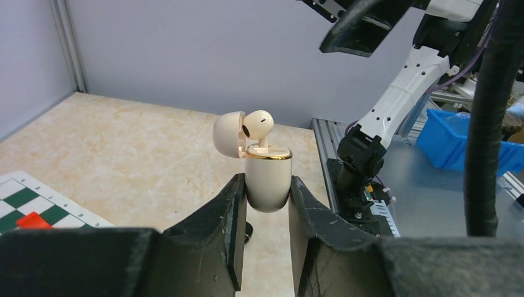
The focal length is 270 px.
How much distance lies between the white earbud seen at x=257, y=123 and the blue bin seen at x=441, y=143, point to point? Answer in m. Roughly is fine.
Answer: About 0.79 m
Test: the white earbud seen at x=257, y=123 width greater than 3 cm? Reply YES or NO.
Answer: NO
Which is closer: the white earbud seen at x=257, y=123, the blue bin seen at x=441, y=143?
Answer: The white earbud
